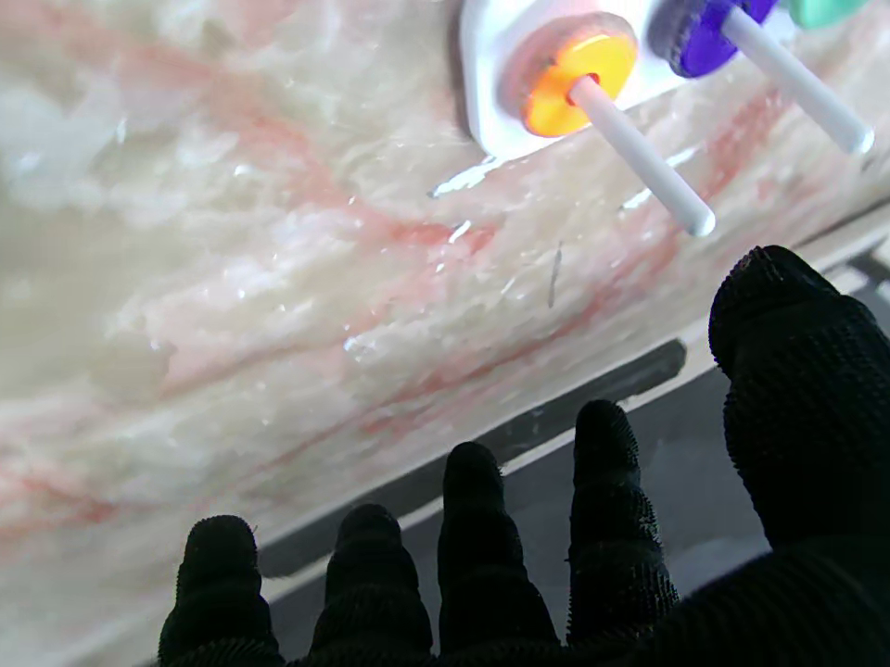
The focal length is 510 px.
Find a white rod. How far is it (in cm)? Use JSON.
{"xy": [660, 177], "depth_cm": 17.4}
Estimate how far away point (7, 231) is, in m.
0.155
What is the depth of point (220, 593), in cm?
11.1
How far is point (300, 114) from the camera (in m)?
0.172
